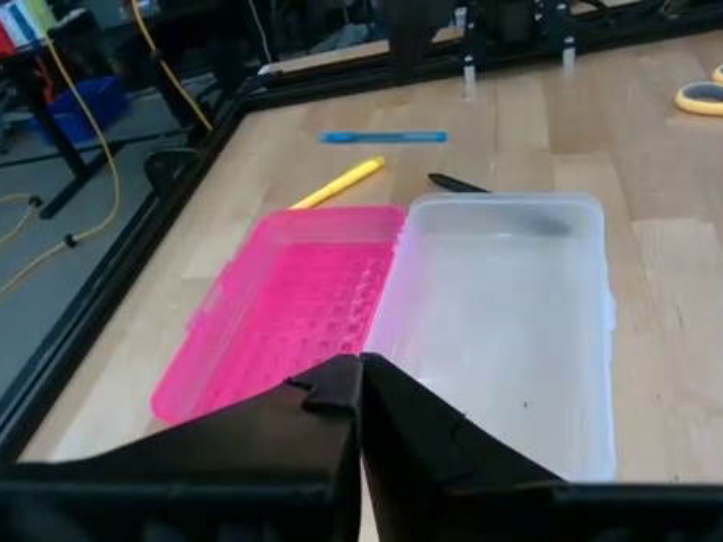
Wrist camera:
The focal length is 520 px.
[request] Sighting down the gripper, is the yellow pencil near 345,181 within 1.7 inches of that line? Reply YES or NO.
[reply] YES
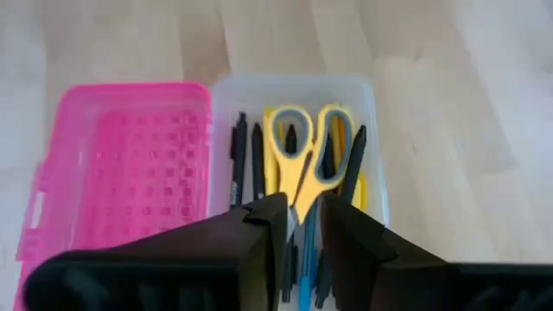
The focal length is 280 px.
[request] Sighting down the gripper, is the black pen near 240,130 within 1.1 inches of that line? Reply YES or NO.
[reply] NO
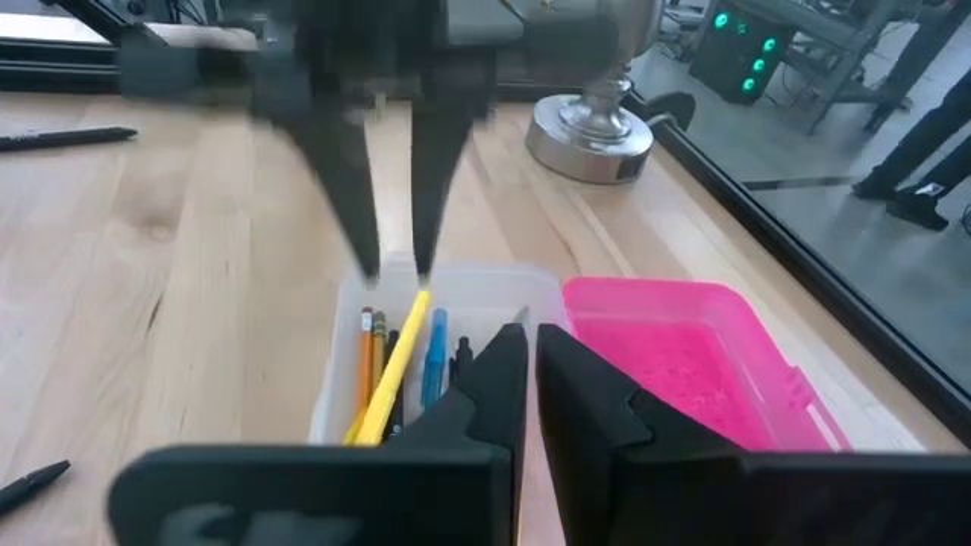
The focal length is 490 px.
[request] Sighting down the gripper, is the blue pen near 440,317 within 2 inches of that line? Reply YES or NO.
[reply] NO
